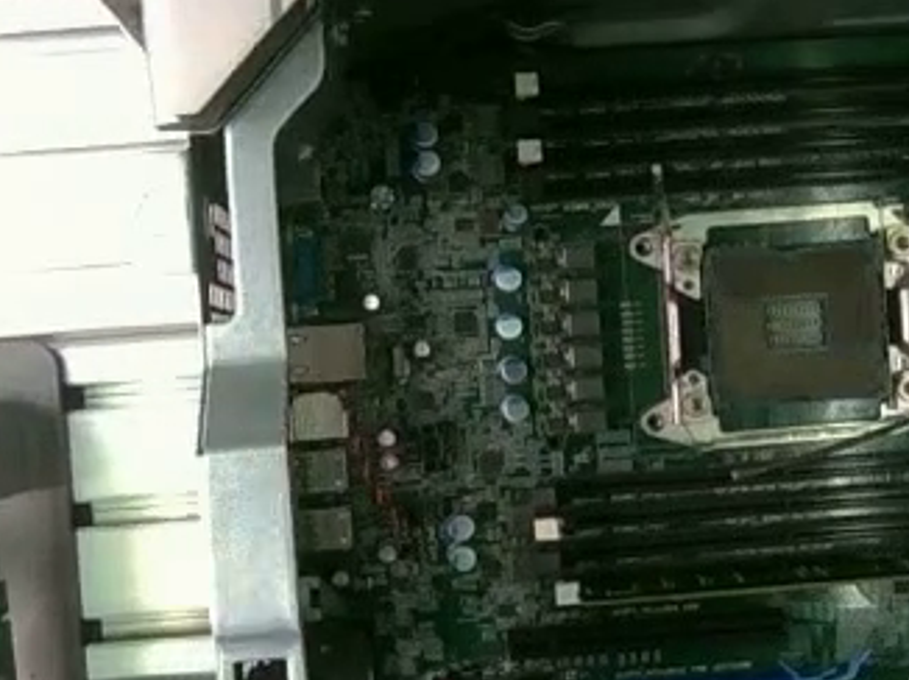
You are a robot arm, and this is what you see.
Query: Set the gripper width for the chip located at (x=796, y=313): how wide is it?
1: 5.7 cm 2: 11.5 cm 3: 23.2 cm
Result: 1
